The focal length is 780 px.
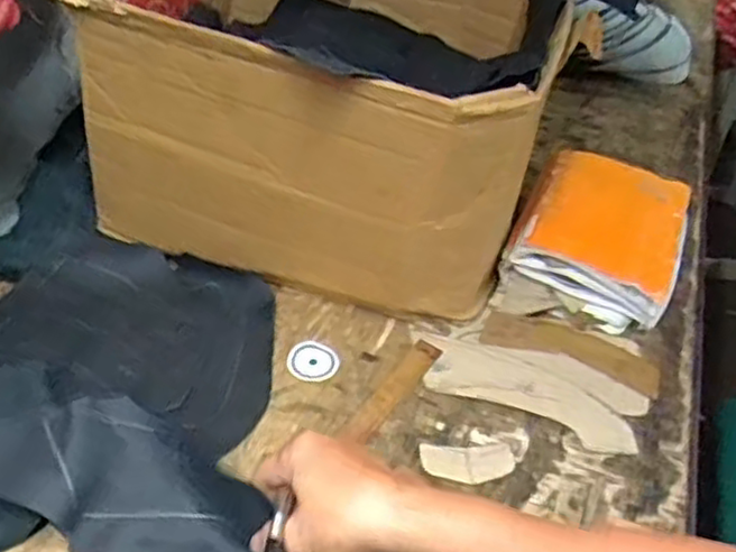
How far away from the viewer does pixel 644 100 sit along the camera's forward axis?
0.987 meters

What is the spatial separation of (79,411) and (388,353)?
242mm

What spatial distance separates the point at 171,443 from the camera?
517mm

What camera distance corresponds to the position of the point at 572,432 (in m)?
0.575

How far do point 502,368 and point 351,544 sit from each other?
0.247 metres

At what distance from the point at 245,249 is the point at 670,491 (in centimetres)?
36.4

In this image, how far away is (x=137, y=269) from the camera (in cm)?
67.6

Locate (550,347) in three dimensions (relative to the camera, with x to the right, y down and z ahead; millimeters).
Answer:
(148, 58, 638)

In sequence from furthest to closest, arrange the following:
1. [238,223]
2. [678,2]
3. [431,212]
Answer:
[678,2] > [238,223] > [431,212]

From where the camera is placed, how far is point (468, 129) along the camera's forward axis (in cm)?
50.6

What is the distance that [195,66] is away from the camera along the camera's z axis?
1.743 ft

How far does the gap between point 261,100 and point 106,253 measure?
0.238 meters

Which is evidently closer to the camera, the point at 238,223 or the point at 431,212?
the point at 431,212

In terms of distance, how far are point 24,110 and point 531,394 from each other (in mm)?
520

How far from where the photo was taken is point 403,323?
66.0 centimetres

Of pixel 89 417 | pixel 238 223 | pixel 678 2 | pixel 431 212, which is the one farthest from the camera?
pixel 678 2

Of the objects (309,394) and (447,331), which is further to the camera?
(447,331)

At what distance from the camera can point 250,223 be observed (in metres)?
0.616

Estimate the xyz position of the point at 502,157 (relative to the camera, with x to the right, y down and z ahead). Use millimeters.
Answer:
(92, -82, 541)

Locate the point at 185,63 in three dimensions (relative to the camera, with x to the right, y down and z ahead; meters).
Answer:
(-0.125, -0.146, 0.531)

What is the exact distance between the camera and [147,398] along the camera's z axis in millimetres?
567

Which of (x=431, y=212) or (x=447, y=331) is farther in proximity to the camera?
(x=447, y=331)

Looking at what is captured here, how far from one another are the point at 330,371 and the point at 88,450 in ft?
0.631
